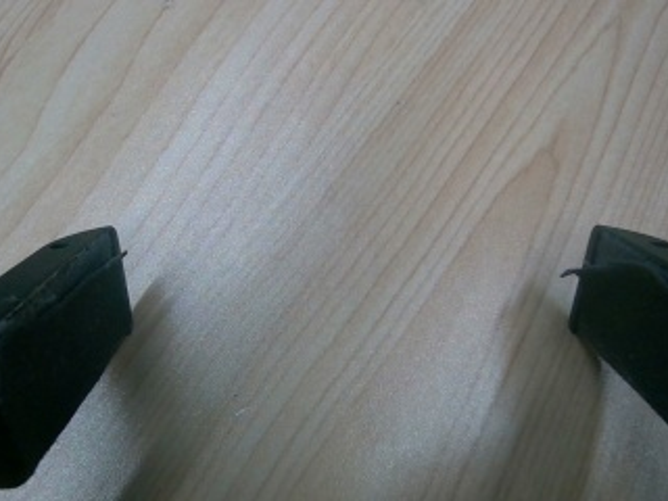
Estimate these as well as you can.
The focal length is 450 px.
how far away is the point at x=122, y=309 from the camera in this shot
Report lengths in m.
Approx. 0.080 meters
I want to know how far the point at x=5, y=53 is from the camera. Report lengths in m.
Approx. 0.121 meters
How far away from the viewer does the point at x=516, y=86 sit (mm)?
Approx. 122 millimeters
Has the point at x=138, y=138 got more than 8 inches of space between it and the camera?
No
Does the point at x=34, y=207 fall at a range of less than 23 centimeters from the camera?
Yes
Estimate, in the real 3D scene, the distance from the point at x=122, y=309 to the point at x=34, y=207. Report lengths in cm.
Approx. 4.5 centimeters
